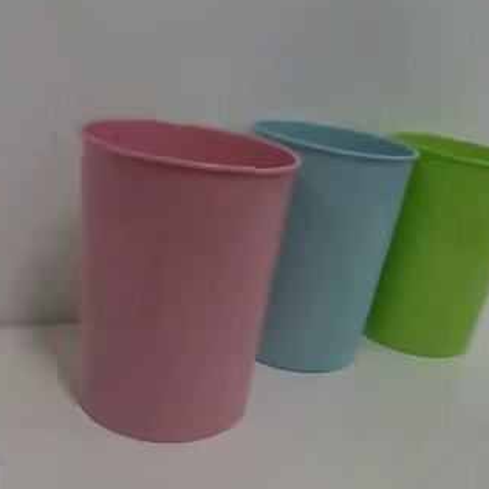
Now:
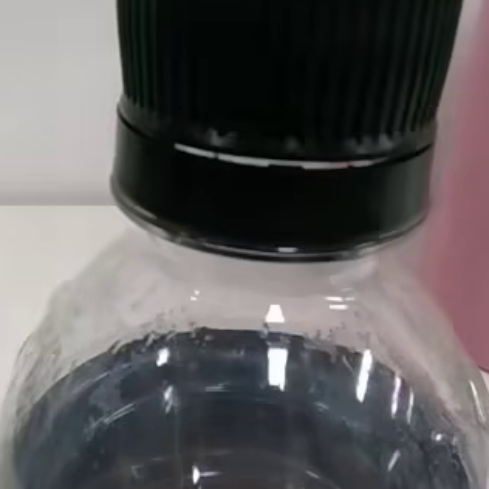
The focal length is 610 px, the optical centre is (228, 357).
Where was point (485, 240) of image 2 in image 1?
[100, 354]
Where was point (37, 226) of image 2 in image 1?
out of view
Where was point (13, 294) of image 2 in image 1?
out of view
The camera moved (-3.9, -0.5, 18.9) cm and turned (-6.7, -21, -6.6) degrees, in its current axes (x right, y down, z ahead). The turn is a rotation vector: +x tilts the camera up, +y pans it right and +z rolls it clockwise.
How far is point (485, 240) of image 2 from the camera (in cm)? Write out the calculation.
Same point in image 1: (100, 354)
Lens distortion: small
Corrected for the turn = (100, 354) rotated by (6.7, 21, 6.6) degrees = (331, 280)
Disparity in x = 331 - 485 = -154 px
Pixels from centre = 331 - 228 = 103 px
Depth = (focal length · move right - pixels from centre · move ahead) / disparity = (610 · (-3.9) - 103 · 18.9) / (-154) = (-2379 - 1946.7) / (-154) = -4325.7 / (-154) = 28.1 cm
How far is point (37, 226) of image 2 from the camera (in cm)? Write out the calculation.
Same point in image 1: out of view, so can't triangulate
Depth ≈ 42.6 cm
